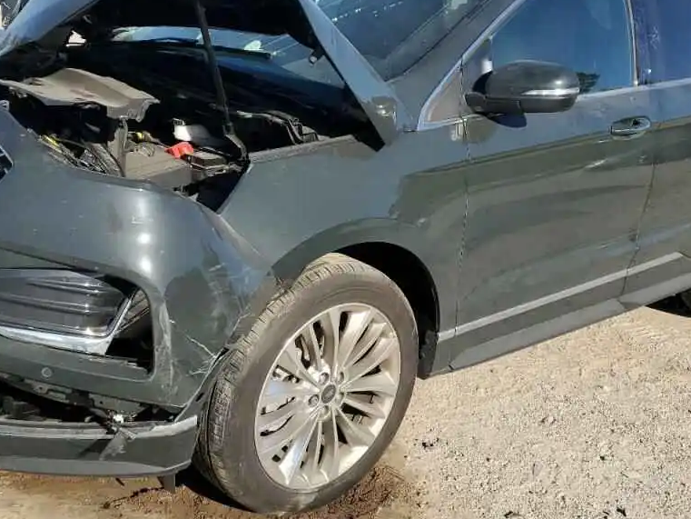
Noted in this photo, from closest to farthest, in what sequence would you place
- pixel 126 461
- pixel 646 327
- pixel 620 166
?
pixel 126 461, pixel 620 166, pixel 646 327

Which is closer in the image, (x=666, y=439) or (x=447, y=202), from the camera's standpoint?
(x=447, y=202)

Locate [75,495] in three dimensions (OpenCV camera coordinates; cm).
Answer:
(-94, 82, 306)

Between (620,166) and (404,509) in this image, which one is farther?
(620,166)

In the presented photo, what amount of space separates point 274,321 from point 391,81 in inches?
39.9

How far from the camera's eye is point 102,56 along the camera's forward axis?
3.67m

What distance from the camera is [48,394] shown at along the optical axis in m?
2.47

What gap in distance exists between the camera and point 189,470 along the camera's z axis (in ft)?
10.6

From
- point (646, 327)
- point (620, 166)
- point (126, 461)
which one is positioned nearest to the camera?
point (126, 461)

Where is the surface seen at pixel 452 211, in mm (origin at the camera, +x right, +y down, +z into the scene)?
(391, -176, 3235)

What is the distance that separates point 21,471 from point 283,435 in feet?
2.76

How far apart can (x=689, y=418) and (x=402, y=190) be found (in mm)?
2040

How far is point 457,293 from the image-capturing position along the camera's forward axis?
336 cm

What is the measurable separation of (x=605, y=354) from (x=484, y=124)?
1956mm

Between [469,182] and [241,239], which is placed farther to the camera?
[469,182]

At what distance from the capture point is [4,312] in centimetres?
248

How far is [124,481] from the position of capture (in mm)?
3194

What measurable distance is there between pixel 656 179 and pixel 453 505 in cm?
184

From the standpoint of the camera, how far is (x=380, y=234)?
2.99 metres

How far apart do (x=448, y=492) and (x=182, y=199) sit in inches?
63.5

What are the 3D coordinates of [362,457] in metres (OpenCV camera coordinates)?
(0.06, 0.72, 3.22)

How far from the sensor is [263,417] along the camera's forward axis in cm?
286

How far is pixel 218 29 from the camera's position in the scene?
358cm
